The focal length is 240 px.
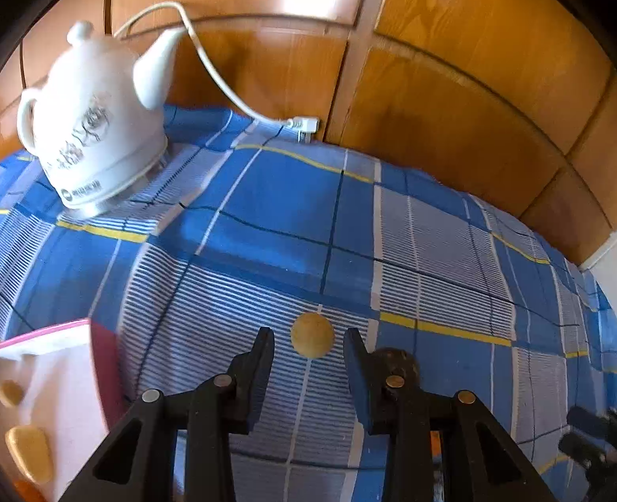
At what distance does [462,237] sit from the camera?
23.8 cm

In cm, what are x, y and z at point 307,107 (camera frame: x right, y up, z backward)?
(-0.1, 18.8, -28.0)

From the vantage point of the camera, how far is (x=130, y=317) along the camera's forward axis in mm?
114

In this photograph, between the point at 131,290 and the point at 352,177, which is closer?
the point at 131,290

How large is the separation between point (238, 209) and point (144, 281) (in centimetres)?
9.5

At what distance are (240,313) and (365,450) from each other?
119 mm

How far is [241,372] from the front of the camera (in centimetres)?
7.1

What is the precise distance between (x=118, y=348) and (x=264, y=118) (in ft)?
0.796

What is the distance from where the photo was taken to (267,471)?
88 millimetres

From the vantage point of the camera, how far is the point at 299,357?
5.43 inches

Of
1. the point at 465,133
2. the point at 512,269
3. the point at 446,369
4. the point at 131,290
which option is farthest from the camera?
the point at 465,133

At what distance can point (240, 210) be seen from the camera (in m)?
0.191

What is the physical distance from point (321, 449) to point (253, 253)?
139 millimetres

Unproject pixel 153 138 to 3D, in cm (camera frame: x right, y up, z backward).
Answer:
(-15.2, 11.5, -18.8)

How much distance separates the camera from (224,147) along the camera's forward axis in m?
0.257

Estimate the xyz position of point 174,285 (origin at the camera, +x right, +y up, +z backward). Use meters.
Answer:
(-0.086, -0.021, -0.139)

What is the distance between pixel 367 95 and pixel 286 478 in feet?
1.214

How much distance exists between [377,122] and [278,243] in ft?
0.728

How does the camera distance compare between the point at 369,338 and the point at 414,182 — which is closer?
the point at 369,338

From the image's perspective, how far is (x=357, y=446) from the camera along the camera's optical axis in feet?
0.362

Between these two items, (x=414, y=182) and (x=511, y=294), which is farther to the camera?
(x=414, y=182)

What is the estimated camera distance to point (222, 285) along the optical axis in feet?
0.494

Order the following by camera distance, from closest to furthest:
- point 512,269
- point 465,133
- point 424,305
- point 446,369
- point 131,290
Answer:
1. point 131,290
2. point 446,369
3. point 424,305
4. point 512,269
5. point 465,133
